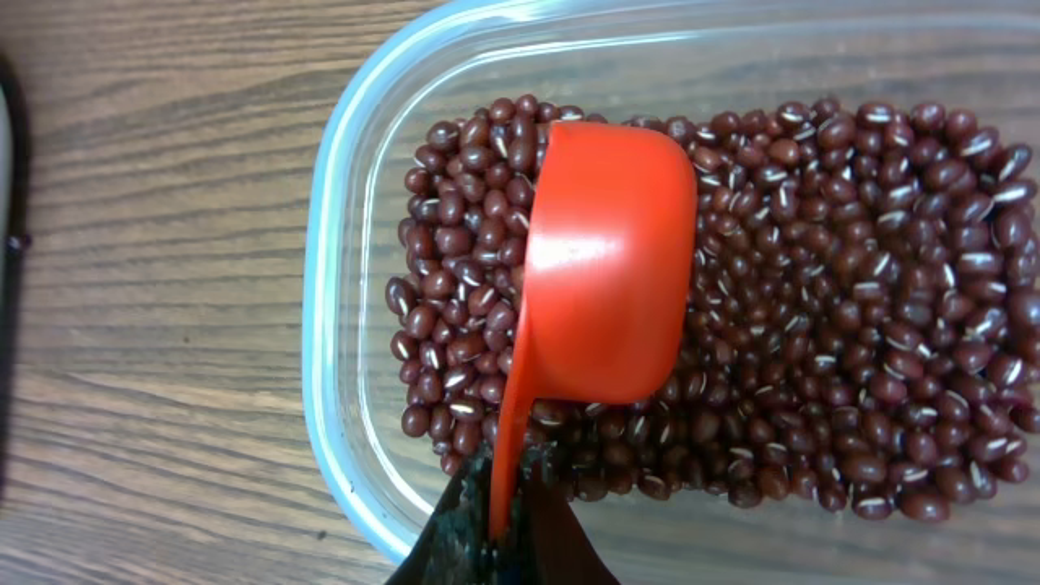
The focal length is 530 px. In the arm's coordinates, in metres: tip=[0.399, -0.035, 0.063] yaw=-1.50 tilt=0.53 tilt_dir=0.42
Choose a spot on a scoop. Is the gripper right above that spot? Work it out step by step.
Scoop: at (608, 262)
Going straight down, the gripper lands at: (536, 452)
Offset right in the image ≈ 0.017 m
Offset up in the image ≈ 0.040 m
Image right, in the arm's axes = (cos(yaw), sin(yaw)) = (cos(-1.50), sin(-1.50)) = (0.071, -0.997)
Image up, in the arm's axes = (-sin(yaw), cos(yaw)) = (0.997, 0.071)
Move = offset right × image right + offset up × image up = 0.017 × (0.071, -0.997) + 0.040 × (0.997, 0.071) = (0.041, -0.014) m
Goal = tip + move = (0.399, -0.035) + (0.041, -0.014) = (0.440, -0.049) m
Distance to move = √(0.041² + (-0.014)²) = 0.043 m
Lined up (within 0.02 m)? 0.043 ≥ 0.02, so no
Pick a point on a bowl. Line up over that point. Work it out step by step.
Bowl: at (626, 57)
Going straight down, the gripper lands at: (536, 452)
Offset right in the image ≈ 0.020 m
Offset up in the image ≈ 0.114 m
Image right, in the arm's axes = (cos(yaw), sin(yaw)) = (cos(-1.50), sin(-1.50)) = (0.071, -0.997)
Image up, in the arm's axes = (-sin(yaw), cos(yaw)) = (0.997, 0.071)
Move = offset right × image right + offset up × image up = 0.020 × (0.071, -0.997) + 0.114 × (0.997, 0.071) = (0.115, -0.012) m
Goal = tip + move = (0.399, -0.035) + (0.115, -0.012) = (0.514, -0.047) m
Distance to move = √(0.115² + (-0.012)²) = 0.116 m
Lined up already (within 0.02 m)? 0.116 ≥ 0.02, so no
